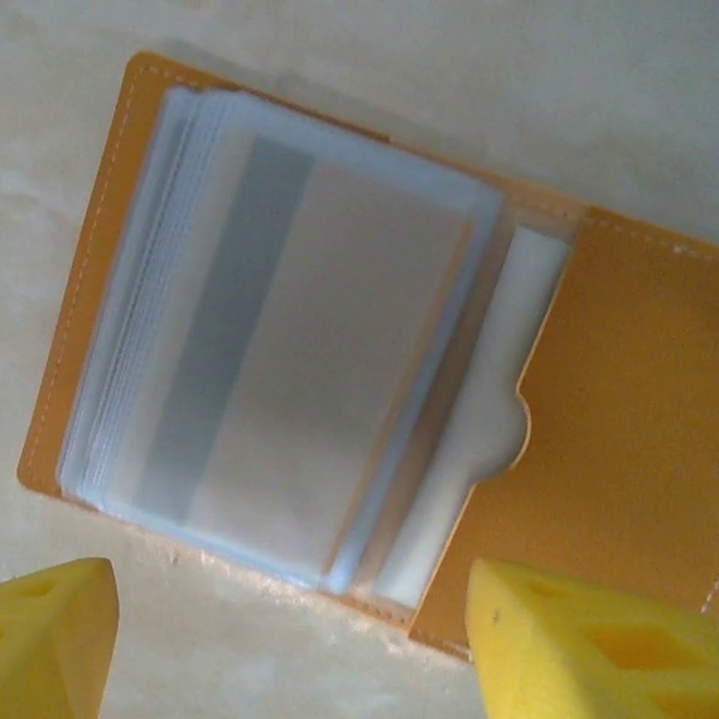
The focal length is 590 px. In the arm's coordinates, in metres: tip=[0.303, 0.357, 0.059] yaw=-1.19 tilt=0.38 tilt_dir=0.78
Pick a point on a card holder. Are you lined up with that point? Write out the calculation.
Card holder: at (628, 433)
Going straight down, the gripper lands at: (318, 505)
Gap right in the image ≈ 0.065 m
Gap up in the image ≈ 0.017 m
Image right, in the arm's axes = (cos(yaw), sin(yaw)) = (cos(-1.19), sin(-1.19)) = (0.372, -0.928)
Image up, in the arm's axes = (-sin(yaw), cos(yaw)) = (0.928, 0.372)
Move = gap right * image right + gap up * image up = 0.065 * (0.372, -0.928) + 0.017 * (0.928, 0.372) = (0.040, -0.054) m
Target = tip + move = (0.303, 0.357) + (0.040, -0.054) = (0.343, 0.303) m
Length of the move = sqrt(0.040^2 + (-0.054)^2) = 0.067 m
Lined up (within 0.02 m)? 0.067 >= 0.02, so no
